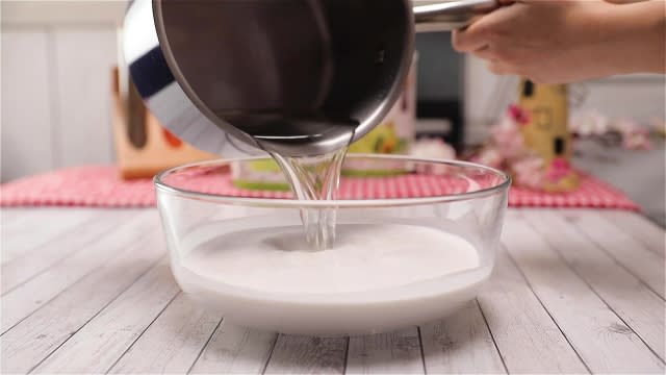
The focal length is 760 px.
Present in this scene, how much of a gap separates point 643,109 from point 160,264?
137 cm

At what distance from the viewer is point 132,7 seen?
72 cm

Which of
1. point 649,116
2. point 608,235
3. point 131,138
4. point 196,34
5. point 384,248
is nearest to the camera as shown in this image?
point 384,248

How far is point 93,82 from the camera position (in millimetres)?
1861

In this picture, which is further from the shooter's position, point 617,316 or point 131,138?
point 131,138

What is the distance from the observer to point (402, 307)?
56 cm

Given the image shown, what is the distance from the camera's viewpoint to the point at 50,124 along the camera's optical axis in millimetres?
1888

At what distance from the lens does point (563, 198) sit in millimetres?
1261

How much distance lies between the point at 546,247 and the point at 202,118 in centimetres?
49

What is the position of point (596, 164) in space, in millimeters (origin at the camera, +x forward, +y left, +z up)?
(1627, -564, 50)

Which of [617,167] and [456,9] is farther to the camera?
[617,167]

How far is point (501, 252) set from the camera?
3.08 ft

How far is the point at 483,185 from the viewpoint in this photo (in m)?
0.73

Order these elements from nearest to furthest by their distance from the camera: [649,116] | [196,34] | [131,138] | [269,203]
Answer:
1. [269,203]
2. [196,34]
3. [131,138]
4. [649,116]

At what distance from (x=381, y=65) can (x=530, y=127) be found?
0.67m

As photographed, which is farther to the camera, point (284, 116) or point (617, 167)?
point (617, 167)

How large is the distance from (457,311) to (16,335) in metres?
0.38

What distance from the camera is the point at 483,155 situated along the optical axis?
1.42 m

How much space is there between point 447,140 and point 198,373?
1.26m

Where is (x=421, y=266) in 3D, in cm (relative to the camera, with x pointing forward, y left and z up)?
(60, -7, -6)

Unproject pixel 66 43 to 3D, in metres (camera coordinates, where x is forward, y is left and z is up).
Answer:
(1.85, 0.65, 0.35)

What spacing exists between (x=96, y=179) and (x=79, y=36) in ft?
1.73

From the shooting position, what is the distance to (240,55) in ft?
2.85
